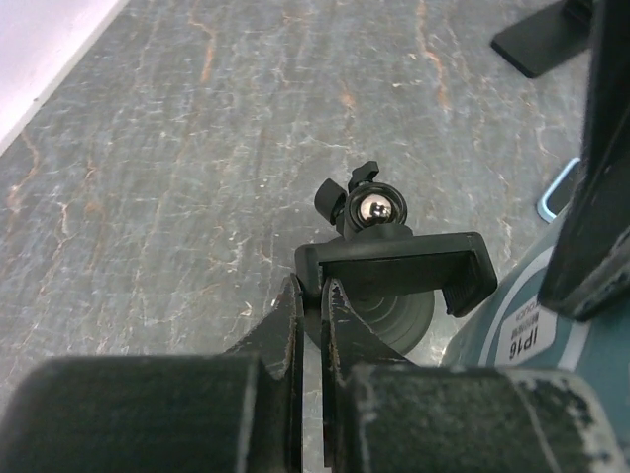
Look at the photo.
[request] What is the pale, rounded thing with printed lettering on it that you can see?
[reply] I can't tell for sure, but it looks like part of a pale grey-green casing or container with a printed label.
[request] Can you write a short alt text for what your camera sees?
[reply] A gripper reaches down over a black clamp-like mount on a grey, marbled surface.
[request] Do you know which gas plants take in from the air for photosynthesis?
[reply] Plants take in carbon dioxide for photosynthesis.
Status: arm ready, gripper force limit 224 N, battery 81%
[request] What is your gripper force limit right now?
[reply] My gripper force limit is 224 N.
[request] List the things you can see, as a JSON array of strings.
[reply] ["black gripper fingers", "black mount with a round base", "grey marbled surface", "pale rounded object with a printed label", "dark flat object", "dark object with a light blue edge", "white edge"]
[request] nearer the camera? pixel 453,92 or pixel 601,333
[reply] Pixel 601,333
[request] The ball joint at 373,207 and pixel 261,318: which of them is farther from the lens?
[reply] Pixel 261,318
